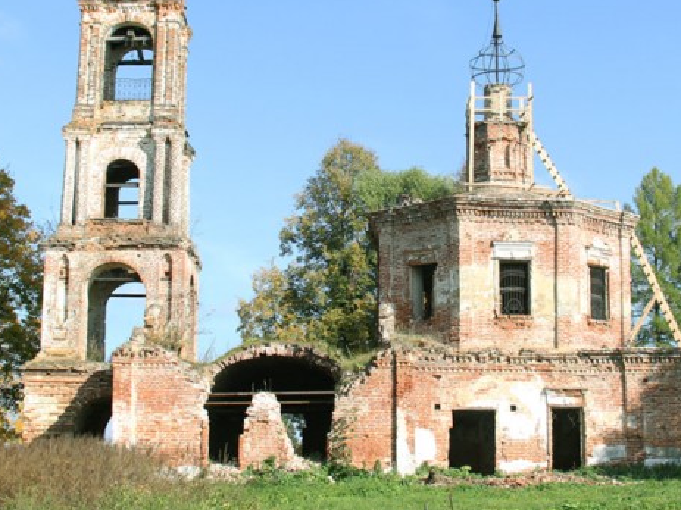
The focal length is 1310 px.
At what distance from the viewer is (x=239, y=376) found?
32795 mm

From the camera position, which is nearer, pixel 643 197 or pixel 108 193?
pixel 108 193

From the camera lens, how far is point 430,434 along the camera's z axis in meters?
29.0

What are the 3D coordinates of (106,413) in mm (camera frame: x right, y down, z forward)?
(-5734, 3888, 32329)

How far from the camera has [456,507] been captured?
22734 millimetres

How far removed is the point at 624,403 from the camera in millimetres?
29717

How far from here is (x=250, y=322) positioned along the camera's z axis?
41444mm

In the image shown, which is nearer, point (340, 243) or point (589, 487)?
point (589, 487)

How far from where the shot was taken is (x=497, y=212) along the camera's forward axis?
101ft

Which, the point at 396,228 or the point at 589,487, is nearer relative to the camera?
the point at 589,487

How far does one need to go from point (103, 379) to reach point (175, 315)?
2.37 metres

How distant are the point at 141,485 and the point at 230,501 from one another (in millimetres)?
1388

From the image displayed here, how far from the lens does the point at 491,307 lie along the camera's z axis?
1192 inches

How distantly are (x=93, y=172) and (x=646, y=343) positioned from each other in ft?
62.7

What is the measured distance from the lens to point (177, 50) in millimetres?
33689

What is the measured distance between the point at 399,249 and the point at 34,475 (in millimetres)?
13709

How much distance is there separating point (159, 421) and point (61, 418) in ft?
10.5

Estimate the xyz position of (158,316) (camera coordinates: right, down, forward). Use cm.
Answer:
(-439, 148, 3164)

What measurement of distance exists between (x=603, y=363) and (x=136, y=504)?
50.8 feet

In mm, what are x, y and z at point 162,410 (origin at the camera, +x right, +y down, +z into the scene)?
(-3908, 3417, 28964)

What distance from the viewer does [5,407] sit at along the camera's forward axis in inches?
1476

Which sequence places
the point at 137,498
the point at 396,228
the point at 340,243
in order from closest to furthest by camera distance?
the point at 137,498, the point at 396,228, the point at 340,243

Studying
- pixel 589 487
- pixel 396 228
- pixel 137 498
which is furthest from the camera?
pixel 396 228
